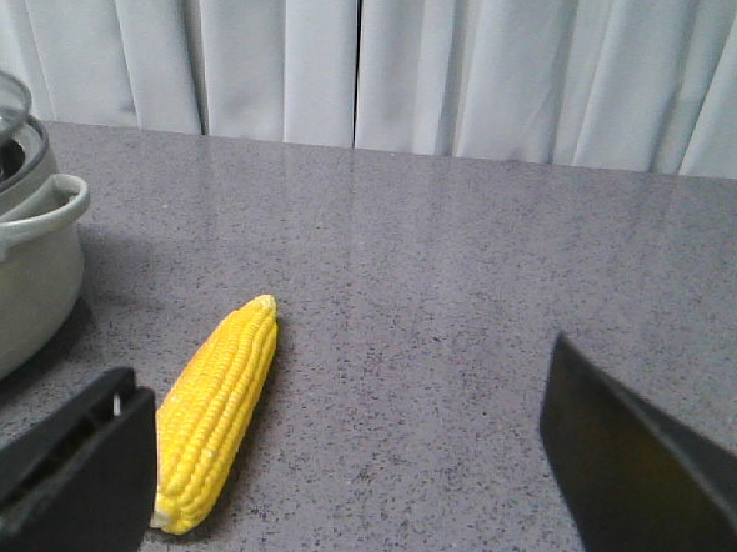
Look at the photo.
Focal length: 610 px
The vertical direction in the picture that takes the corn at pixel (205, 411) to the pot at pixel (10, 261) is up.
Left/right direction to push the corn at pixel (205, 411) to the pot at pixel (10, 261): left.
